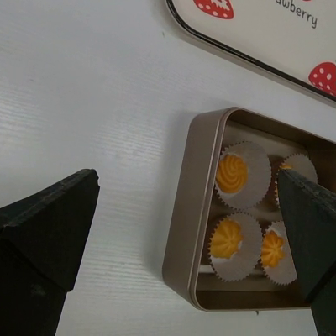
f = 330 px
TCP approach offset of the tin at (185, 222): 2in
